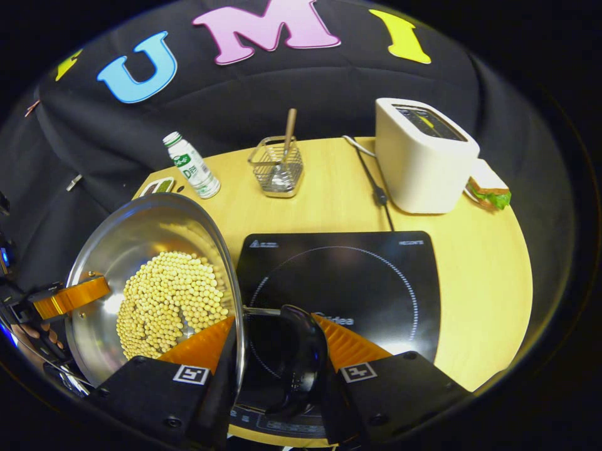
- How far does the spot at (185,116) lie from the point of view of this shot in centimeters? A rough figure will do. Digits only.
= 54
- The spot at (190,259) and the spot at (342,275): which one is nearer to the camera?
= spot at (190,259)
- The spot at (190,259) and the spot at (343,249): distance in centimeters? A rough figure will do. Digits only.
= 19
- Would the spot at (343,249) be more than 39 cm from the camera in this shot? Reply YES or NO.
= NO
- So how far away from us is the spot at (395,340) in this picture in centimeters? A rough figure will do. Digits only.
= 18
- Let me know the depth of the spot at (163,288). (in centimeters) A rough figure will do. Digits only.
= 18
